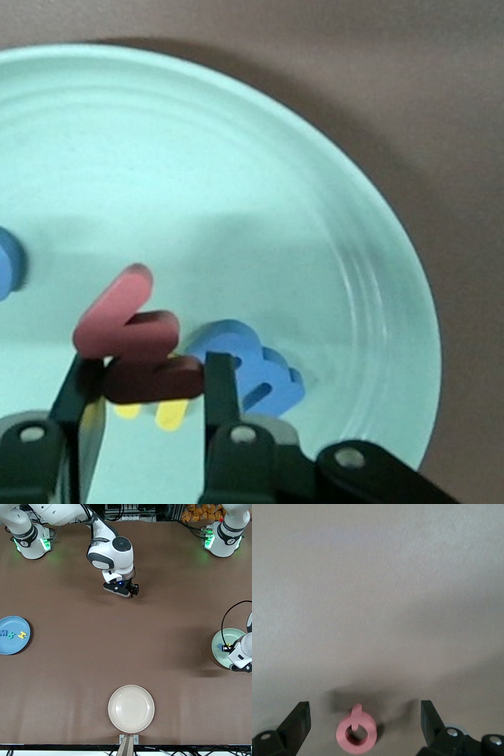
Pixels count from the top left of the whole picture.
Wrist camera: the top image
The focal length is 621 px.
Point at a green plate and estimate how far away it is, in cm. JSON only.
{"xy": [107, 150], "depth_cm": 18.5}
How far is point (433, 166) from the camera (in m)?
0.183
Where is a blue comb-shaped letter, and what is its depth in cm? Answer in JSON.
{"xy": [254, 369], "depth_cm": 19.7}
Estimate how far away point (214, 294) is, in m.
0.198
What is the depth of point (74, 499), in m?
0.125
